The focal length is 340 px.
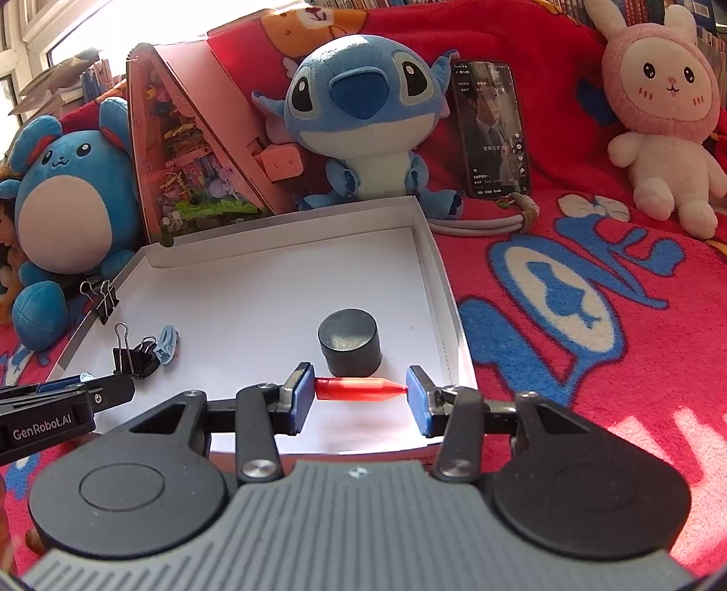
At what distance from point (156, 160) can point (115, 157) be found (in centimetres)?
6.8

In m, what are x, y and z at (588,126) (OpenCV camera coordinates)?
(0.288, -0.206, 0.318)

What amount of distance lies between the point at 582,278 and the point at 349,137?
0.224m

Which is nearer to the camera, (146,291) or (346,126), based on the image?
(346,126)

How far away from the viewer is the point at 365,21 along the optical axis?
0.302 m

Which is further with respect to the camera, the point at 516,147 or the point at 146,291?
the point at 516,147

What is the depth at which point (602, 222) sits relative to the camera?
270 mm

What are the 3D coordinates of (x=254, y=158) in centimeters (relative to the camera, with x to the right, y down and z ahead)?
(-10.6, -13.2, 31.2)

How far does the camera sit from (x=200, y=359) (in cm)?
22.2

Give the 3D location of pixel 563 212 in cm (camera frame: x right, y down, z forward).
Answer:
(21.1, -8.0, 29.8)

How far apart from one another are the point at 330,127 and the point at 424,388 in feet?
0.773

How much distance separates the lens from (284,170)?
1.052 ft

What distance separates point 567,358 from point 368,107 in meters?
0.236

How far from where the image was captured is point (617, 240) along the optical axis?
9.75 inches

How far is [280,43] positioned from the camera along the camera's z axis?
308mm

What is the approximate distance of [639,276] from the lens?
210 mm

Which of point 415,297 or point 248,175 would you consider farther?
point 248,175

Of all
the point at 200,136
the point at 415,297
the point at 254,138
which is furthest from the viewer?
the point at 254,138

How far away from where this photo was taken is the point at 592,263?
23.4 centimetres

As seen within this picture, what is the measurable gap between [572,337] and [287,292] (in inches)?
8.37

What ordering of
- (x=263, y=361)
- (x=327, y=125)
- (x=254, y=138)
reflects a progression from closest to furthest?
(x=263, y=361) < (x=327, y=125) < (x=254, y=138)

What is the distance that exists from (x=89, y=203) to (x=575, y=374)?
463mm

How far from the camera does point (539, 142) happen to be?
1.091 ft
